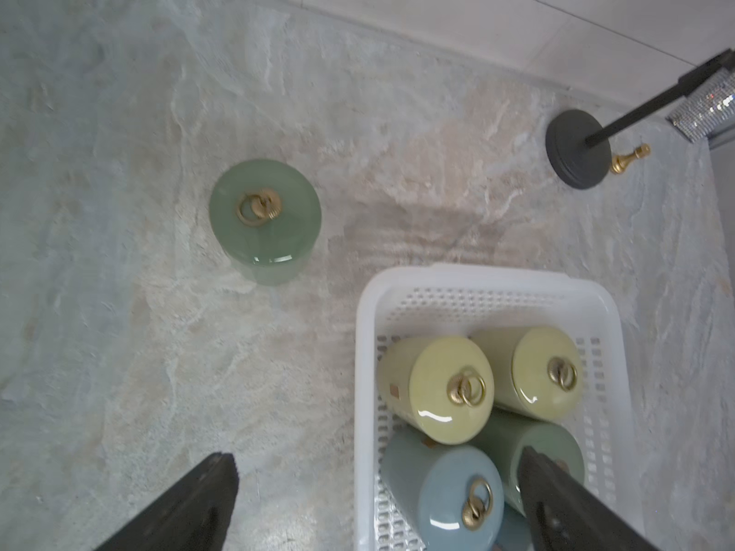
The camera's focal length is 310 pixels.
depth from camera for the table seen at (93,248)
27.2 centimetres
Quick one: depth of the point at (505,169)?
40.6 centimetres
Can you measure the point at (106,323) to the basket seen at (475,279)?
30.8 centimetres
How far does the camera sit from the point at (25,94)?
27.7 centimetres
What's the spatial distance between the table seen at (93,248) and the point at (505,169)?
44.9 centimetres
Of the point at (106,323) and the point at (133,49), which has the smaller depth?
The point at (106,323)
